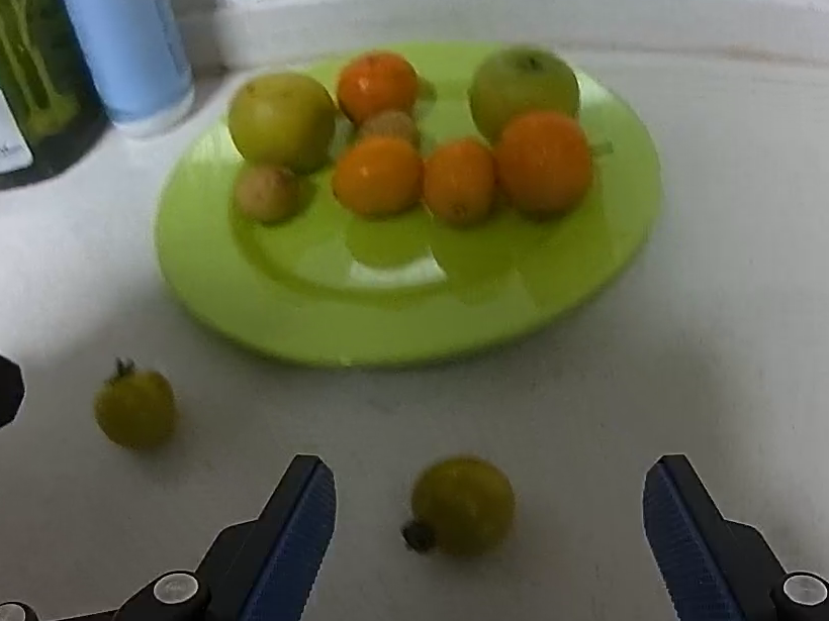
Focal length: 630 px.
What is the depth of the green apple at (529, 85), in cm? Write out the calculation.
Actual size: about 4.7 cm
Edges: (469, 104), (573, 72)
Size in pixels = sqrt((573 - 469)^2 + (104 - 72)^2) = 109 px
Depth = focal length * actual size / size in pixels = 630 * 4.7 / 109 = 27.2 cm
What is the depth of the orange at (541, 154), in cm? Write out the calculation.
Actual size: about 4.2 cm
Edges: (527, 112), (561, 213)
Size in pixels = sqrt((561 - 527)^2 + (213 - 112)^2) = 107 px
Depth = focal length * actual size / size in pixels = 630 * 4.2 / 107 = 24.7 cm
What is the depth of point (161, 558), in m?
0.16
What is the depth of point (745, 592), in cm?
7.3
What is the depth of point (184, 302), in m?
0.21
